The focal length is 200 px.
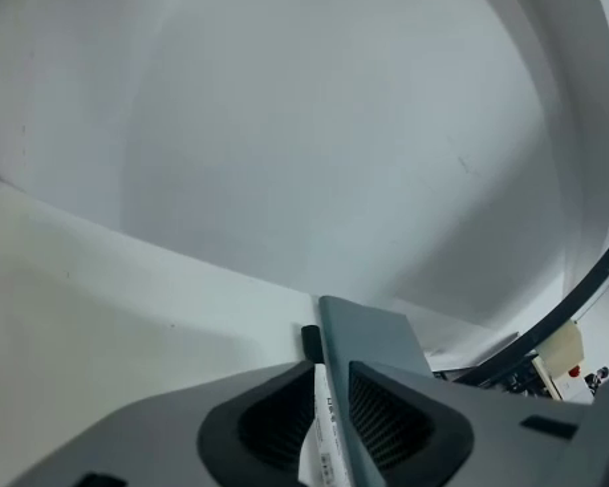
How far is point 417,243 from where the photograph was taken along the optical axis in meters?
0.45

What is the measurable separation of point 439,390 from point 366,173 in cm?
34.6

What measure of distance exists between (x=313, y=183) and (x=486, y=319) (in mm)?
1149

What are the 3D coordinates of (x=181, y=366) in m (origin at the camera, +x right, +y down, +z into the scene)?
(-0.087, 0.081, 0.112)

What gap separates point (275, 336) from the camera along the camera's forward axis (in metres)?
0.17

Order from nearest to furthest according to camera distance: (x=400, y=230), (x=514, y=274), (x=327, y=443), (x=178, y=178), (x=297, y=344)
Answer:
1. (x=327, y=443)
2. (x=297, y=344)
3. (x=178, y=178)
4. (x=400, y=230)
5. (x=514, y=274)

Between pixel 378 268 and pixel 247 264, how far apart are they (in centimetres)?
32.0

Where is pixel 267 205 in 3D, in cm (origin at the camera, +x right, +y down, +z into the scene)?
(-6.7, -7.0, 36.3)

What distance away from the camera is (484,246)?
470 millimetres

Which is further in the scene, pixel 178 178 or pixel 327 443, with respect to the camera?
pixel 178 178

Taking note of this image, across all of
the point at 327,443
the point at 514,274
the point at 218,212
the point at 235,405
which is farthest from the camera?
the point at 514,274

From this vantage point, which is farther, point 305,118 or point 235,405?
point 305,118

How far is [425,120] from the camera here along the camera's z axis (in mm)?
286

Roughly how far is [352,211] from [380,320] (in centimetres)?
22.3

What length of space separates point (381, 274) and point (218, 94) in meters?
0.51

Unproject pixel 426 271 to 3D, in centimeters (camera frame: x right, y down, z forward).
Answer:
(35.1, 7.5, 50.8)

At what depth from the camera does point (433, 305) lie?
61.8 cm

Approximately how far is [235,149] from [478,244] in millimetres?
656

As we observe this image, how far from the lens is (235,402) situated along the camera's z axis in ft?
0.20

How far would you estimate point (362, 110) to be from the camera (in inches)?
11.06

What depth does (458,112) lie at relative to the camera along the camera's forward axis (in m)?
0.27

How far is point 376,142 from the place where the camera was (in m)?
0.31

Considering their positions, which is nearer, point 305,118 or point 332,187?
point 305,118
